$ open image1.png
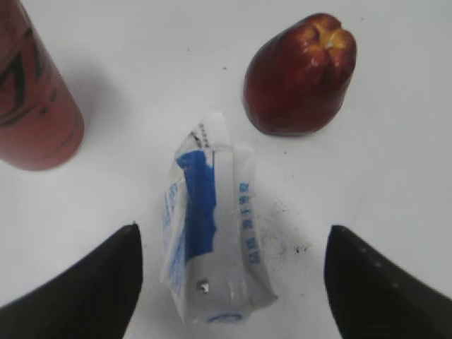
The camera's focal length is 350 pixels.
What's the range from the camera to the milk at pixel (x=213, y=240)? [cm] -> approx. 12.7 cm
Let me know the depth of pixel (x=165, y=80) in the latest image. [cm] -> approx. 25.8 cm
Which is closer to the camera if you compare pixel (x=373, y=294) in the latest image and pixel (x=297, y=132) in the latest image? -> pixel (x=373, y=294) in the latest image
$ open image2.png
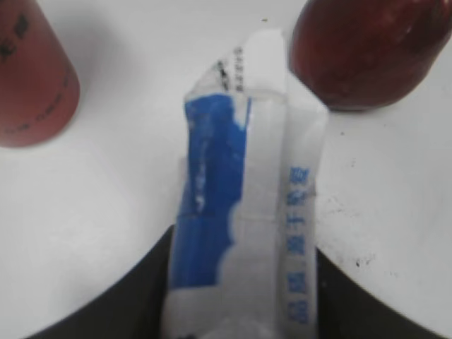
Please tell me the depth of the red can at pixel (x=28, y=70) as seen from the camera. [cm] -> approx. 12.6 cm
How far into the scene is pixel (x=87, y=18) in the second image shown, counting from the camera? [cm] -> approx. 18.6 cm
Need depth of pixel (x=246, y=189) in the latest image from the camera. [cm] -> approx. 7.2 cm
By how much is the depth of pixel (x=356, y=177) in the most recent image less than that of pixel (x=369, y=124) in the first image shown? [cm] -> 9.0 cm
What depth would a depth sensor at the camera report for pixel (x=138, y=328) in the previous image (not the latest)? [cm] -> approx. 21.1 cm
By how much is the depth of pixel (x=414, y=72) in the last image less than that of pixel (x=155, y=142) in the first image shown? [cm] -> 8.3 cm
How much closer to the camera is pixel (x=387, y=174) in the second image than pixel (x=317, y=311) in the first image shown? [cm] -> 3.4 cm
